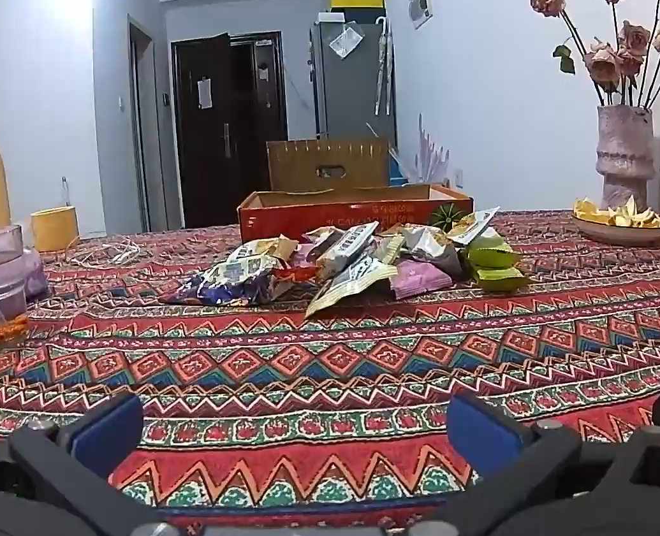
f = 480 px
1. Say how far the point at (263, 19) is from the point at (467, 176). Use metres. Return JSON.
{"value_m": 3.59}
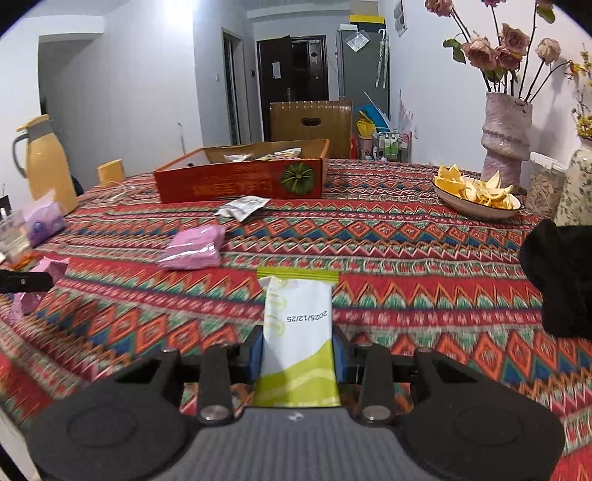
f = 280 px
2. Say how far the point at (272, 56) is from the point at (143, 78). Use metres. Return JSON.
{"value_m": 2.36}
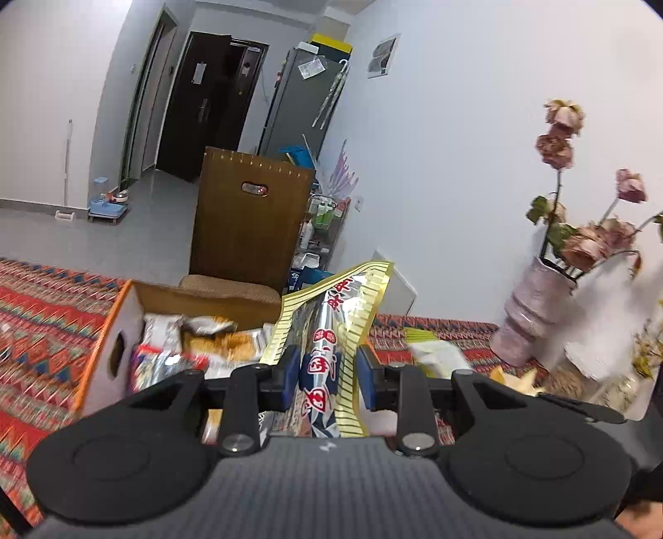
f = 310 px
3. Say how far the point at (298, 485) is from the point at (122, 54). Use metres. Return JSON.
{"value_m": 2.99}
